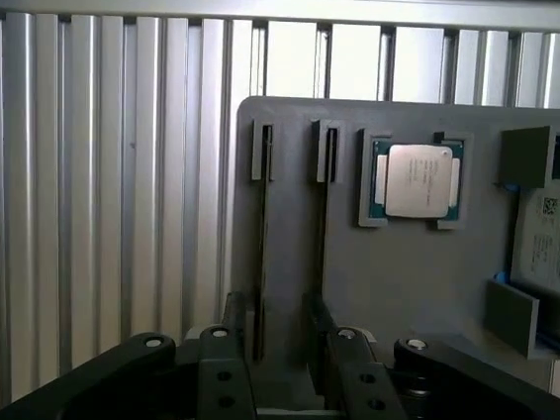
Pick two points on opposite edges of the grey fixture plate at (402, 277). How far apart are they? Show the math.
Physical size ≈ 17.3 cm
Edge pixels: (233, 238), (509, 248)
Size in the image = √((509 - 233)² + (248 - 238)²) = 276 px
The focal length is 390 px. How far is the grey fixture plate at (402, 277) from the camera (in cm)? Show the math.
Distance = focal length · physical size / size in the image = 390 · 17.3 / 276 = 24.4 cm
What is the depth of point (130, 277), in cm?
25.0
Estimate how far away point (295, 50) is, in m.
0.240
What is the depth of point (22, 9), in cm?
23.7
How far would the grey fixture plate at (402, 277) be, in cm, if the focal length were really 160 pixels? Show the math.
Distance = focal length · physical size / size in the image = 160 · 17.3 / 276 = 10.0 cm
